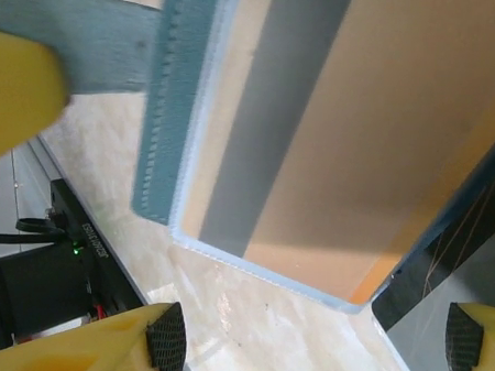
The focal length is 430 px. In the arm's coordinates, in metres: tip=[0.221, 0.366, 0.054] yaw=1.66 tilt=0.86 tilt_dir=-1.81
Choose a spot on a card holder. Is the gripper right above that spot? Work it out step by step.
Card holder: at (359, 51)
Spot straight below the gripper: (393, 283)
Offset right in the picture ≈ 0.009 m, after correcting for the viewing angle (in raw pixels, the point is left of the landing spot)
Offset up in the picture ≈ 0.057 m
Picture right, in the arm's axes = (cos(yaw), sin(yaw)) = (cos(1.66), sin(1.66)) = (-0.089, 0.996)
Picture up, in the arm's axes = (-sin(yaw), cos(yaw)) = (-0.996, -0.089)
Move = offset right × picture right + offset up × picture up = 0.009 × (-0.089, 0.996) + 0.057 × (-0.996, -0.089) = (-0.058, 0.004) m
Target = tip + move = (0.221, 0.366) + (-0.058, 0.004) = (0.163, 0.370) m
Length of the move = √((-0.058)² + 0.004²) = 0.058 m
Lined up (within 0.02 m)? 0.058 ≥ 0.02, so no
